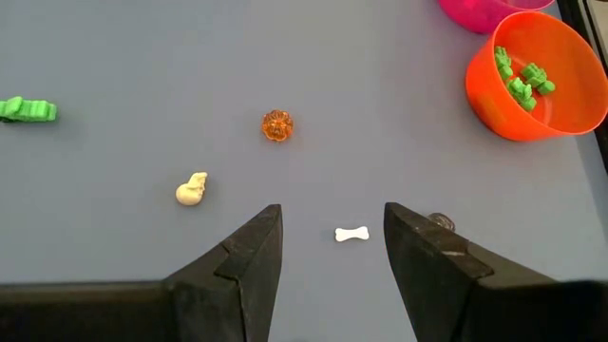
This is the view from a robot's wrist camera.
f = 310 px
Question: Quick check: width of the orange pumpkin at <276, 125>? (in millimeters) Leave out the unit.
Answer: 23

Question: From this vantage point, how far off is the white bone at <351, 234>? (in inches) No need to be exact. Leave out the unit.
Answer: 9

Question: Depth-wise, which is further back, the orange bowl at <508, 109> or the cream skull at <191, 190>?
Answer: orange bowl

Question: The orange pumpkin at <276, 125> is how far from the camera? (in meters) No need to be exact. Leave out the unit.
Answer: 0.23

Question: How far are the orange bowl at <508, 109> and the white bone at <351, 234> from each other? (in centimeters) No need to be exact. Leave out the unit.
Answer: 17

